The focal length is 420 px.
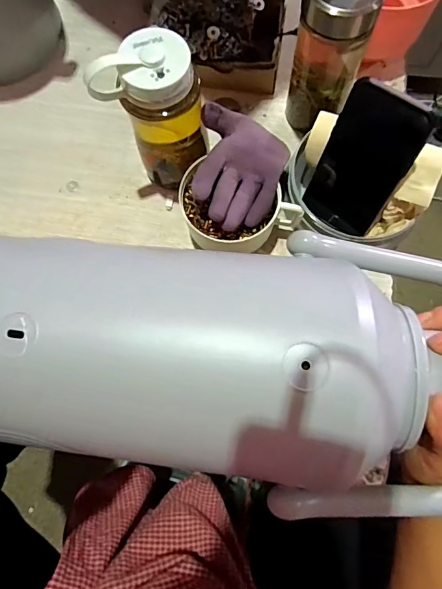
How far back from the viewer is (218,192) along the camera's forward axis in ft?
1.435

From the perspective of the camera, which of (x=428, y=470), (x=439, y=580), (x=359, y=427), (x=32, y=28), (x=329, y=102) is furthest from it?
(x=32, y=28)

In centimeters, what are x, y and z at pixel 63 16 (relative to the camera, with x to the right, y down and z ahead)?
(-22.6, -40.2, 57.3)

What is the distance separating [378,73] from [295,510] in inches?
21.51

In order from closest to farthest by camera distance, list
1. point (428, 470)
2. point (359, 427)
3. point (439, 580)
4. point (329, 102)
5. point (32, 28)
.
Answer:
point (359, 427), point (428, 470), point (439, 580), point (329, 102), point (32, 28)

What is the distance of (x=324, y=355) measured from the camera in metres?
0.238

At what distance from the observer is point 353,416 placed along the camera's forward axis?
9.19 inches

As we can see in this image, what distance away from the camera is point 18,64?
1.780ft

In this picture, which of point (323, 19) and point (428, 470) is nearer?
point (428, 470)

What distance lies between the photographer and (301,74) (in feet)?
1.487

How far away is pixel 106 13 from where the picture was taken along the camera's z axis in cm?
57.4

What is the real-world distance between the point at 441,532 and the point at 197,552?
336 millimetres

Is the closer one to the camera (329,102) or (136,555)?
(329,102)

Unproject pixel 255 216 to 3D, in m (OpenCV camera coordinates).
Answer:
(0.038, -0.087, 0.452)

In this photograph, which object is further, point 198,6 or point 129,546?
point 129,546

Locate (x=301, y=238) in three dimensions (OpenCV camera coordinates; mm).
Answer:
(63, -45, 324)

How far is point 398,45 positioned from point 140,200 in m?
0.392

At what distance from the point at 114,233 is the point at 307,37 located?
309mm

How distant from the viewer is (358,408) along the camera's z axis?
23.4cm

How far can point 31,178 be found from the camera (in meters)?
0.537

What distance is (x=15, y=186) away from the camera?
21.10 inches

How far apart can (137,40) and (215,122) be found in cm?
11.5

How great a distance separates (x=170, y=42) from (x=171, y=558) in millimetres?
584
